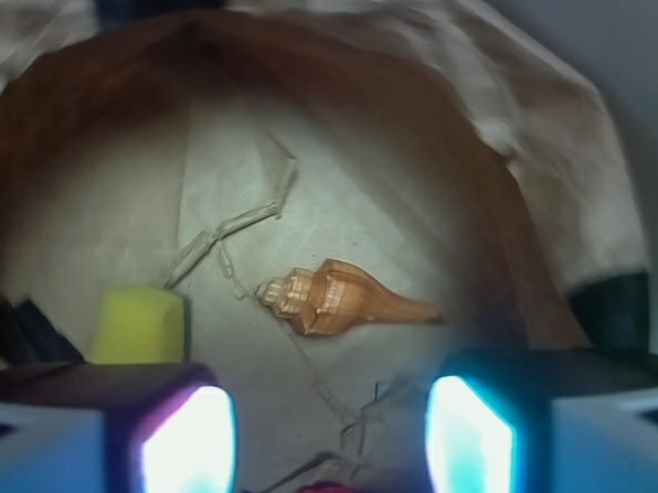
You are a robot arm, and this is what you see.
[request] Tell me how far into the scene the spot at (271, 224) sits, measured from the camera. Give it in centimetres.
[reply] 17.6 cm
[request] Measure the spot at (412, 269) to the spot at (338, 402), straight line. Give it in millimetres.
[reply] 71 mm
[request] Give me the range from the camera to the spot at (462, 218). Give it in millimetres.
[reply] 165 mm
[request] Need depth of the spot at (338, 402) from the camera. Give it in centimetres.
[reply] 16.7 cm
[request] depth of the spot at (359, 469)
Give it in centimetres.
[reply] 16.2 cm
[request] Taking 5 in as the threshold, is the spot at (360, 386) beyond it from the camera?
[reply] yes
